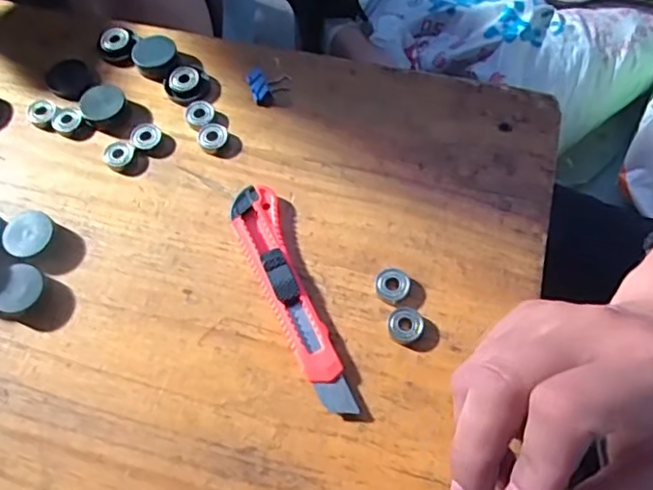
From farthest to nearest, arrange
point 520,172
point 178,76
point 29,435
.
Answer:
1. point 178,76
2. point 520,172
3. point 29,435

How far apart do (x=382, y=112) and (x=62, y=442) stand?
11.92 inches

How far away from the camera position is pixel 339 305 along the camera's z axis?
378 mm

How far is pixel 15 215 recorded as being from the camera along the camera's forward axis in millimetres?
415

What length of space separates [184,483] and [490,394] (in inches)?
8.52

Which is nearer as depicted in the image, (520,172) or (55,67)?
(520,172)

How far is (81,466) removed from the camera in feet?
1.13

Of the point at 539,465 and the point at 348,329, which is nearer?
the point at 539,465

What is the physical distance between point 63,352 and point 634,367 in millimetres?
321

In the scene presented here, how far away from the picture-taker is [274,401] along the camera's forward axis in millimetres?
356

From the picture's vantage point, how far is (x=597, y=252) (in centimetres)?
68.8

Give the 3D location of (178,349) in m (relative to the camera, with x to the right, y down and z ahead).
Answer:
(-0.091, 0.064, 0.373)

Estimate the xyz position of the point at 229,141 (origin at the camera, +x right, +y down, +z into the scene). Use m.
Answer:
(-0.070, -0.075, 0.440)

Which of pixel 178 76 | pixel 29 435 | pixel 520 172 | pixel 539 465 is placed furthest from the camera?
pixel 178 76

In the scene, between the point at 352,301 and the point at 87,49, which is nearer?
the point at 352,301

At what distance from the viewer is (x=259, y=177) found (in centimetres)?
42.5

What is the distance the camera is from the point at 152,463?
34.4 cm

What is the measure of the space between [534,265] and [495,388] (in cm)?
21.2

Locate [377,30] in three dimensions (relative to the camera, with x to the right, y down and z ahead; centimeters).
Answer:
(8.2, -34.7, 98.4)

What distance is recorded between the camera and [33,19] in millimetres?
516

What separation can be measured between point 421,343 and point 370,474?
80mm

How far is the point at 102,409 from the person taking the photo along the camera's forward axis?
0.36 m

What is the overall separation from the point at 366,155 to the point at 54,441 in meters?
0.27
